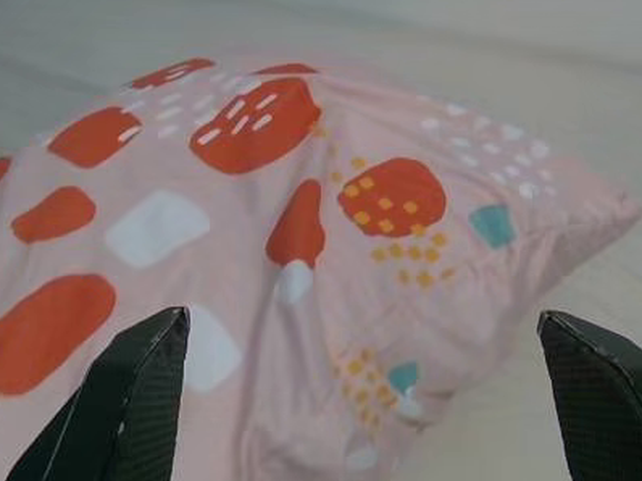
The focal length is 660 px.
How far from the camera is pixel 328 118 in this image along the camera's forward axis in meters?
0.44

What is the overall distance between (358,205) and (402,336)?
3.38 inches

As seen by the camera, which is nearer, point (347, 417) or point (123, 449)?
point (123, 449)

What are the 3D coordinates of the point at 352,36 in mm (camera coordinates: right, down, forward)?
(43, -278, 900)

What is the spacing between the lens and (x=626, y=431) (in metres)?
0.08

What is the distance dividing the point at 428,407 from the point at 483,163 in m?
0.17

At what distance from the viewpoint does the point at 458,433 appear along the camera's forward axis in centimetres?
47.2

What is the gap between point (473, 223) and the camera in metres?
0.42

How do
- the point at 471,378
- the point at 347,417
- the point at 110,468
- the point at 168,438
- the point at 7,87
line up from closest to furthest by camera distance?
the point at 110,468 → the point at 168,438 → the point at 347,417 → the point at 471,378 → the point at 7,87

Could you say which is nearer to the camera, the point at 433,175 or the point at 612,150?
the point at 433,175

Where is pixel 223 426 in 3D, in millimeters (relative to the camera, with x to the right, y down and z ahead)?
(-45, 87, 305)

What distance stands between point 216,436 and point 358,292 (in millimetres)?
113

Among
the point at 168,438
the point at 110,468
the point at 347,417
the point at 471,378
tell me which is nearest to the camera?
the point at 110,468

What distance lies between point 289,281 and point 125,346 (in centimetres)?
24.4

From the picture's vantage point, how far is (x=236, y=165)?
1.340 feet

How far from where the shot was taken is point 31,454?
0.07m

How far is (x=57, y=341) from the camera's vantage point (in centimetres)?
32.2

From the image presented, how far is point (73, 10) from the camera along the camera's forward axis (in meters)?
0.88

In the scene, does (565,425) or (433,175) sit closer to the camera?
(565,425)

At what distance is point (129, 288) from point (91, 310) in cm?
2.3

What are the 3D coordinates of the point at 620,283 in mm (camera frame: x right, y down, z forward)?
(289, 42, 638)

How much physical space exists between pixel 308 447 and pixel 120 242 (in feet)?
0.50

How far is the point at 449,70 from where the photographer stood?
2.854 ft
